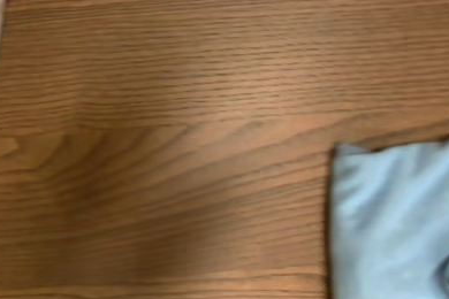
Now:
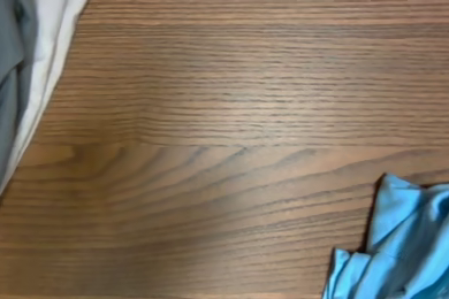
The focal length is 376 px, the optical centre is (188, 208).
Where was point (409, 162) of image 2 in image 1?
[360, 127]
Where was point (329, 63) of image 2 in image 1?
[269, 31]
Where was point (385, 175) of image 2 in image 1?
[337, 143]
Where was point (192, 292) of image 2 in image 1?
[154, 276]
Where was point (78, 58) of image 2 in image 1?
[11, 47]
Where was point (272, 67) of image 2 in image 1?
[209, 39]
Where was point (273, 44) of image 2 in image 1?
[208, 15]
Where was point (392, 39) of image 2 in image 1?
[331, 0]
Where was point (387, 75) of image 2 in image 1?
[329, 38]
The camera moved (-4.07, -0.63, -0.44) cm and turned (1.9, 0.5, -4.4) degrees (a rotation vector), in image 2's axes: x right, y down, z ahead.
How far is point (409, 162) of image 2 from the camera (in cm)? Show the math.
In image 1: (360, 127)
Lens distortion: small
With the camera's turn undone = (360, 127) rotated by (-1.9, -0.5, 4.4) degrees = (360, 153)
Disparity in x = 360 - 409 = -49 px
Pixels from centre = 360 - 188 = 172 px
Depth = (focal length * move right - pixels from centre * move ahead) / disparity = (376 * (-4.07) - 172 * (-0.44)) / (-49) = (-1530.32 - (-75.68)) / (-49) = -1454.64 / (-49) = 29.7 cm
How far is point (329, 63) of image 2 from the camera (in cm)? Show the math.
In image 1: (269, 31)
Lens distortion: small
With the camera's turn undone = (269, 31) rotated by (-1.9, -0.5, 4.4) degrees = (277, 53)
Disparity in x = 277 - 329 = -52 px
Pixels from centre = 277 - 188 = 89 px
Depth = (focal length * move right - pixels from centre * move ahead) / disparity = (376 * (-4.07) - 89 * (-0.44)) / (-52) = (-1530.32 - (-39.16)) / (-52) = -1491.16 / (-52) = 28.7 cm
